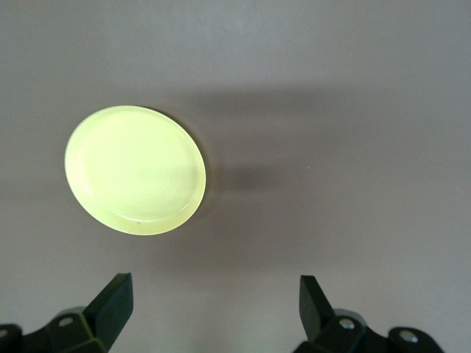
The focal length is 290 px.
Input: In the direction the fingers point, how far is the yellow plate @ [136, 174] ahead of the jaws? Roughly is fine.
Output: about 24 cm
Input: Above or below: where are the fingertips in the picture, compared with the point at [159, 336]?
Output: above
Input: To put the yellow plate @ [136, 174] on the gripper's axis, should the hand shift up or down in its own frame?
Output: up
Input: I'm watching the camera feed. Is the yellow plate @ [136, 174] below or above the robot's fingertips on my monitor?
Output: above
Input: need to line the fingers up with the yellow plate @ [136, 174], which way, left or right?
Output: left
